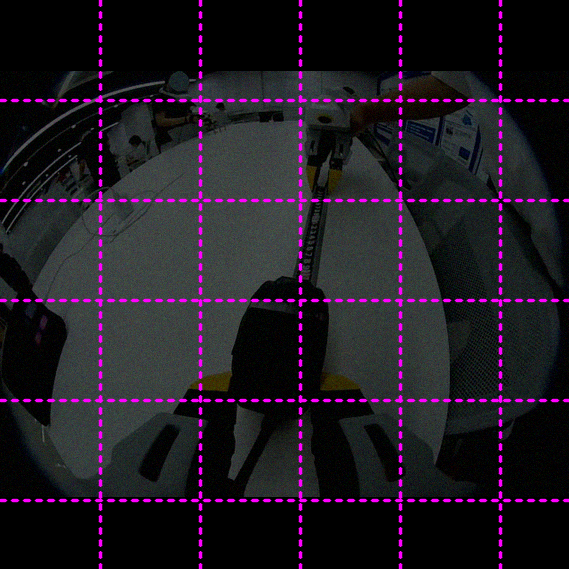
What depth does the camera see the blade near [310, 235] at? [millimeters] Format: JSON {"answer_mm": 232}
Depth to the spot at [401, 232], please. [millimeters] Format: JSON {"answer_mm": 255}
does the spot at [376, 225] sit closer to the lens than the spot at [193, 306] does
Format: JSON {"answer": false}
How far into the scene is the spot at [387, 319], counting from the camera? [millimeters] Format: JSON {"answer_mm": 176}
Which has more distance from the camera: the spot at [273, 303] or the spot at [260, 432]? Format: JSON {"answer": "spot at [260, 432]"}
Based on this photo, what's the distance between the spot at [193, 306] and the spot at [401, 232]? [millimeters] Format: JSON {"answer_mm": 322}
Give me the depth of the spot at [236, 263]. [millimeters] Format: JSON {"answer_mm": 223}
